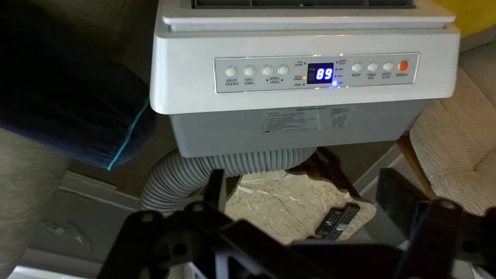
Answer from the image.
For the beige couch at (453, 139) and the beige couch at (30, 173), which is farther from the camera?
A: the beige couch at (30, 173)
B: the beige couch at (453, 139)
B
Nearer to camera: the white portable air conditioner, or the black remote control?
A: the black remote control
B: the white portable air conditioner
B
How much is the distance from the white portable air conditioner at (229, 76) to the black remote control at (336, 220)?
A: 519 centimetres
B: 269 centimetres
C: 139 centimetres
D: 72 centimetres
D
